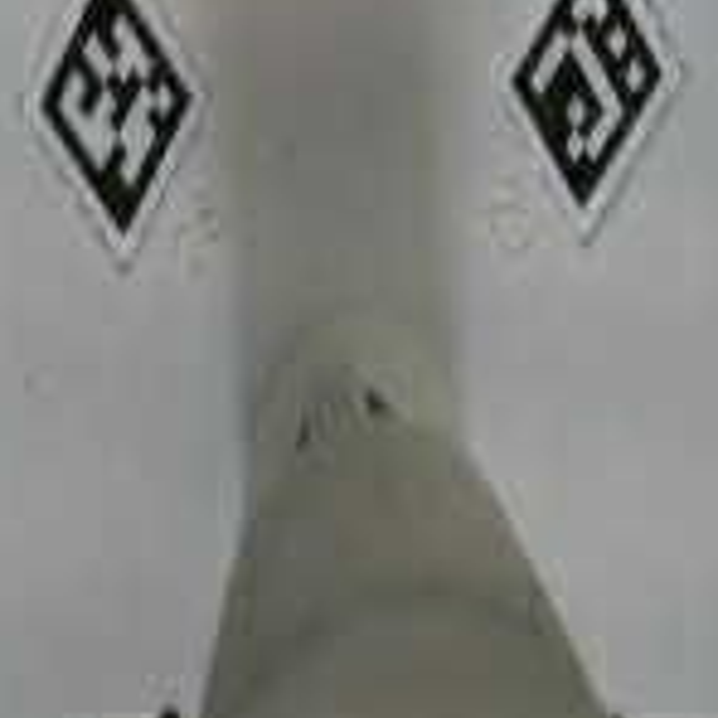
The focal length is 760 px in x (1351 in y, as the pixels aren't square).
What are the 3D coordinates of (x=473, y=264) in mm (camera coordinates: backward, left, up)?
(-147, -22, 10)

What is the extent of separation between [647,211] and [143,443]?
0.328 ft

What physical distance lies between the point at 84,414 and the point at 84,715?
36 millimetres

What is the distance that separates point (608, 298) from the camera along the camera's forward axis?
149 mm

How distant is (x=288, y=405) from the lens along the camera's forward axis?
14.2 centimetres

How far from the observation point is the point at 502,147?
14.5 cm

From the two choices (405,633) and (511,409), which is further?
(511,409)

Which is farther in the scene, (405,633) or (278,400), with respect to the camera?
(278,400)

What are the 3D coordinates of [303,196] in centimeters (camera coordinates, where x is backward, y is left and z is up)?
(-14.5, 1.1, 1.7)

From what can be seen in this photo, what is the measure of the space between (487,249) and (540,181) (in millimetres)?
12

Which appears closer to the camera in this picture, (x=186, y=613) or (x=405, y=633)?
(x=405, y=633)

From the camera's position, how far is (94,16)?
139 millimetres

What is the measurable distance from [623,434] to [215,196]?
0.273ft

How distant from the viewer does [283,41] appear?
0.141m

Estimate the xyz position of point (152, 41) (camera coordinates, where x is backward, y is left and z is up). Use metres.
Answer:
(-0.140, 0.038, 0.033)

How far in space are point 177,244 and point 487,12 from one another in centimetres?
6.3

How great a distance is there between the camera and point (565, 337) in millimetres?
150

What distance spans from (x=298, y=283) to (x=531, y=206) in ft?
0.148

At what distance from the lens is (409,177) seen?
5.71 inches

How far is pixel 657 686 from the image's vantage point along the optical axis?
0.518 feet

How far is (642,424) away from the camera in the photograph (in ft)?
0.498
